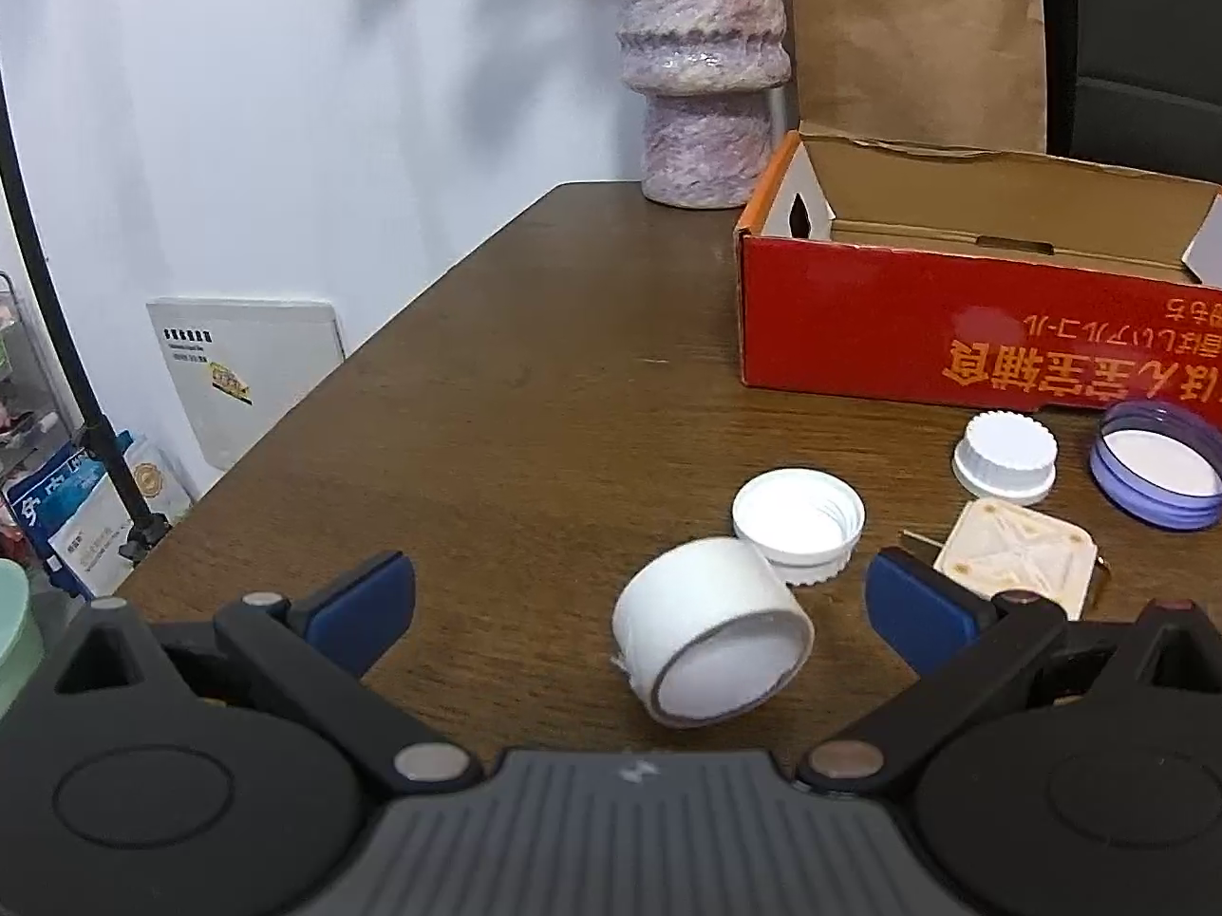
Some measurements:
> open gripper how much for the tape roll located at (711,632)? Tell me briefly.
Close to 4.2 centimeters.
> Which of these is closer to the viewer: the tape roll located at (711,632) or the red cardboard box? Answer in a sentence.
It's the tape roll.
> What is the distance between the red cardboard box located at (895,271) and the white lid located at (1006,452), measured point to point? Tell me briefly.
Estimated: 8.0 centimeters.
